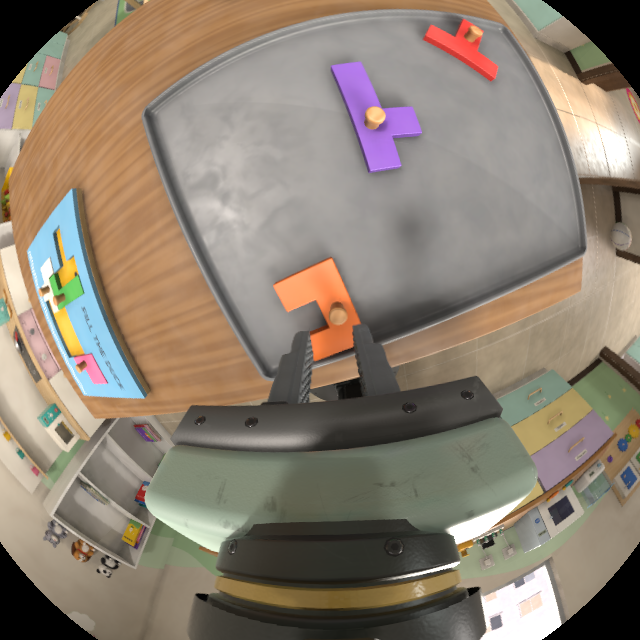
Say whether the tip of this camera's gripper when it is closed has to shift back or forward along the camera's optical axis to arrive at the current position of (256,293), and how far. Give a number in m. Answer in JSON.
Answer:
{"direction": "forward", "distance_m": 0.046}

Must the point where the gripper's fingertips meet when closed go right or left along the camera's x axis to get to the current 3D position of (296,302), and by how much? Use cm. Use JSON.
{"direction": "left", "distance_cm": 2.9}

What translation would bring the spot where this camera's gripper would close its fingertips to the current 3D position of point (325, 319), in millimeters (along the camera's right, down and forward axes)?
(-4, -15, 54)

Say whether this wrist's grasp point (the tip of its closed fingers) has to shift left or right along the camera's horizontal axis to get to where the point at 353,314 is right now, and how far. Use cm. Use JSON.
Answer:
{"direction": "right", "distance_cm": 2.1}

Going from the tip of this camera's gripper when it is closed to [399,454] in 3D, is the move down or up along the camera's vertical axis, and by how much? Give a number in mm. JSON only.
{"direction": "down", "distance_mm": 20}

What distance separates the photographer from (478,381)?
0.221 feet

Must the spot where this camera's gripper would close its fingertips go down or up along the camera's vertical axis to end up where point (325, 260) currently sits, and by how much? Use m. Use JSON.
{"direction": "up", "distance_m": 0.062}

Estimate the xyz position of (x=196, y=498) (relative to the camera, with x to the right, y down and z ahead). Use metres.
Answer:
(-0.032, 0.046, 0.042)

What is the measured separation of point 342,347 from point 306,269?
0.079 m

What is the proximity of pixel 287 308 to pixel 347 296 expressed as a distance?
53 millimetres

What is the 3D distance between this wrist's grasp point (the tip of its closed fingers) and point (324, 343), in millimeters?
54

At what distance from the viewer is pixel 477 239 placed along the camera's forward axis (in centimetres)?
17.9

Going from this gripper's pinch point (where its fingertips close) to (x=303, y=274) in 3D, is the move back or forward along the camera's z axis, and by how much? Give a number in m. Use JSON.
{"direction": "forward", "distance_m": 0.028}

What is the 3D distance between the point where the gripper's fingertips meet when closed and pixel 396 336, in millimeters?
76

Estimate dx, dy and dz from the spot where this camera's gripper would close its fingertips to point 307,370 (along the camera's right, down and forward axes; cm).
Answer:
(-1.6, 1.4, -3.6)

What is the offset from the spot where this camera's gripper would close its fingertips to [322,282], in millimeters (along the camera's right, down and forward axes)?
(-7, -45, 30)

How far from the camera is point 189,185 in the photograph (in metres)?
0.168

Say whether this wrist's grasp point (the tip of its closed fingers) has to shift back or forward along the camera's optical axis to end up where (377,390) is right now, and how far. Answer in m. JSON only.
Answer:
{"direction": "back", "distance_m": 0.070}

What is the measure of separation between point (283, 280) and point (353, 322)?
0.233 feet

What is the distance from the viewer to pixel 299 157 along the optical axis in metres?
0.160
